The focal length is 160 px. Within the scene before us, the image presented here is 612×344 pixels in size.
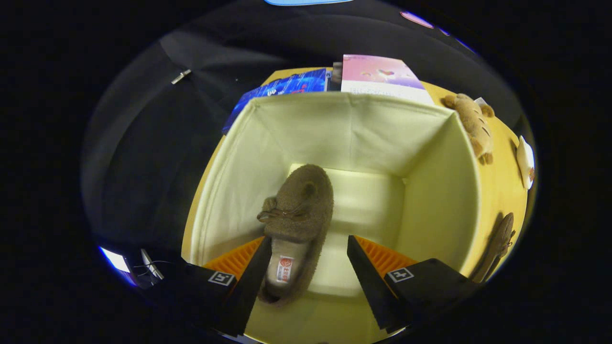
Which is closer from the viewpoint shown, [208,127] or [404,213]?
[404,213]

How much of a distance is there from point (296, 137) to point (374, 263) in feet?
0.54

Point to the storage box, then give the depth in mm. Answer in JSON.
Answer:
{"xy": [334, 123], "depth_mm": 141}

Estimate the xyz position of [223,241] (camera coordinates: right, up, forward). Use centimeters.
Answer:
(-7.9, -6.7, 11.7)

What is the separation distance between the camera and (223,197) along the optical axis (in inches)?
4.63

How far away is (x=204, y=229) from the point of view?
0.10 meters

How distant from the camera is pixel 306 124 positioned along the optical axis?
15.2 centimetres

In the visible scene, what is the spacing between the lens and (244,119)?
125mm

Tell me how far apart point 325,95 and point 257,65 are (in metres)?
0.67

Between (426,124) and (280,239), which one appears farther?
(280,239)

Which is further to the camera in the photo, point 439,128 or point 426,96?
point 426,96

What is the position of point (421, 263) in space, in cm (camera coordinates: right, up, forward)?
(6.9, -6.1, 6.4)

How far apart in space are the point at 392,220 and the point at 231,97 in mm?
912

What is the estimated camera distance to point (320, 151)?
0.661 feet

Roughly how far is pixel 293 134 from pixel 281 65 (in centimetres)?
59.8

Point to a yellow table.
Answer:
(499,181)

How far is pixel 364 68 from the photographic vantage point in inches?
8.56

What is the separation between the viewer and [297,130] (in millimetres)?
164

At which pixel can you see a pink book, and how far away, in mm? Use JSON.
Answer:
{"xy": [378, 71], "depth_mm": 207}

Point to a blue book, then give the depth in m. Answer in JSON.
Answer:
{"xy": [287, 88], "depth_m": 0.292}

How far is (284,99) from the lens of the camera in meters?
0.12

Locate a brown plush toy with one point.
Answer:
[473, 123]
